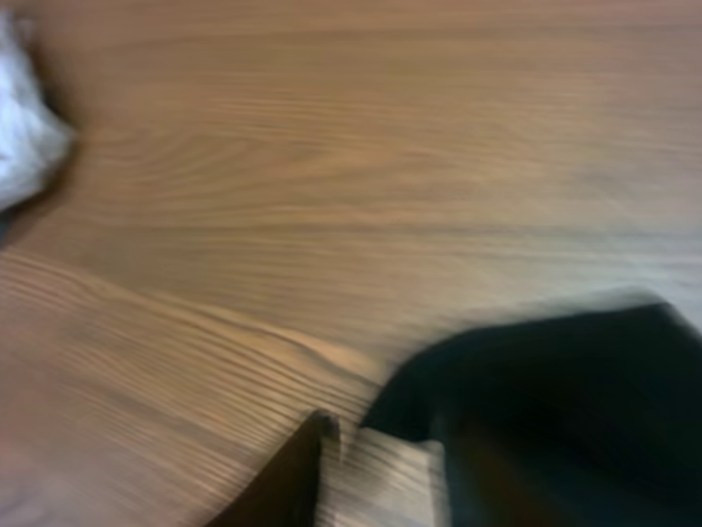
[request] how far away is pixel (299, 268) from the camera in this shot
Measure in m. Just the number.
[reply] 0.299
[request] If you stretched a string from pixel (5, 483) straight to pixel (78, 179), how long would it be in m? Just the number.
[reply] 0.240
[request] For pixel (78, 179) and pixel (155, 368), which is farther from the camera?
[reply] pixel (78, 179)
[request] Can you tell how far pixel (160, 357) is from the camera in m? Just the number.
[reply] 0.329
